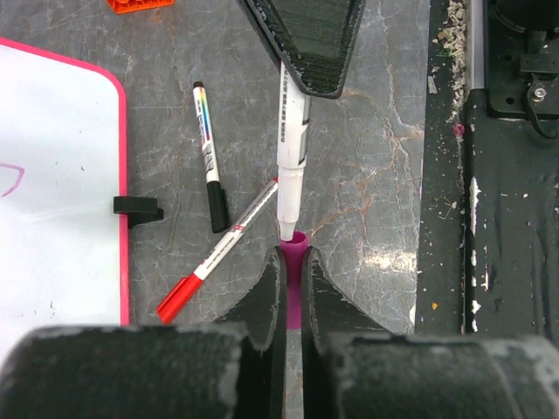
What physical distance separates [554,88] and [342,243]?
0.201 metres

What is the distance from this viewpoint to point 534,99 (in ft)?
0.900

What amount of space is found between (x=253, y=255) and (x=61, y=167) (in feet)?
0.503

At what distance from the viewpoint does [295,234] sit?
143 mm

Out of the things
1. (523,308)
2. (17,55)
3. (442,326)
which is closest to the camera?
(523,308)

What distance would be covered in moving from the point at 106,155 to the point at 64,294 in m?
0.110

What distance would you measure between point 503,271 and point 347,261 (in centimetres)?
10.8

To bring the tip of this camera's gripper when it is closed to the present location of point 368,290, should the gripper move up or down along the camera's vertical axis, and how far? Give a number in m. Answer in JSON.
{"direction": "down", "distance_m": 0.039}

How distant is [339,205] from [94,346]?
0.866 feet

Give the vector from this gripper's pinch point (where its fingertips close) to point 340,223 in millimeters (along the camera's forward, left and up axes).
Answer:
(137, -39, 9)

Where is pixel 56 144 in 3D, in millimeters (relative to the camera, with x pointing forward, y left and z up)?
(286, 163, 48)

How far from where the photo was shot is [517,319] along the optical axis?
0.790 ft

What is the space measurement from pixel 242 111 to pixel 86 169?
0.132 metres

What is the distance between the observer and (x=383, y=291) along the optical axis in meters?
0.265

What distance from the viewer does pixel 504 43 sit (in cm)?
29.5

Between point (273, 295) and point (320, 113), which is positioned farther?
point (320, 113)

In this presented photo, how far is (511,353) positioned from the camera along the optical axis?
0.105ft

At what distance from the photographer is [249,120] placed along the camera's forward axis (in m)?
0.330

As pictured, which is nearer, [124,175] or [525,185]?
[525,185]

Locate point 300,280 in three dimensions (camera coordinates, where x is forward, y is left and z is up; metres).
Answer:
(0.108, -0.006, -0.020)

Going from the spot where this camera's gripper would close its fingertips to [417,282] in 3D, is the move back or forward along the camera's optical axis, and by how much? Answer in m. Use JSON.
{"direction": "forward", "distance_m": 0.128}

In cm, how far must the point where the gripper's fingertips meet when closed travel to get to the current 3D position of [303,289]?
4.8

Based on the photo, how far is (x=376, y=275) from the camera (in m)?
0.269

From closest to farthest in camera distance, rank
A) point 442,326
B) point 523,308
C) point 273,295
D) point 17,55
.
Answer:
point 273,295
point 523,308
point 442,326
point 17,55

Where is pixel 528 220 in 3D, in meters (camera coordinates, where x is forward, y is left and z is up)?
(0.258, -0.178, -0.008)

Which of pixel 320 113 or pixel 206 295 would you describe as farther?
pixel 320 113

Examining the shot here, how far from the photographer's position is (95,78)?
1.064 feet
